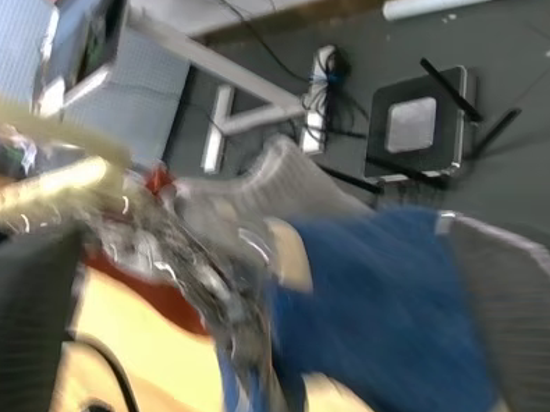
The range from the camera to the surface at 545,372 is 7.8 centimetres.
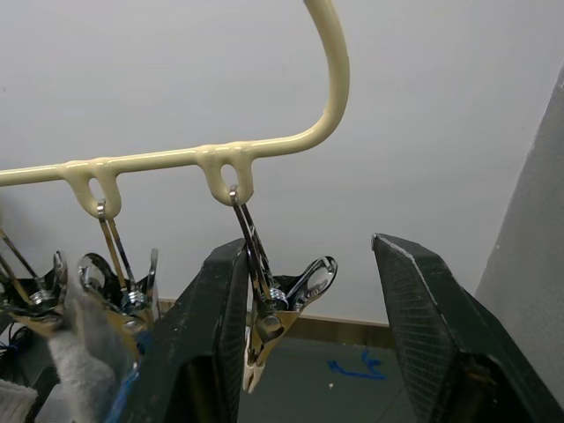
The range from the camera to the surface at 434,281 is 7.2 centimetres.
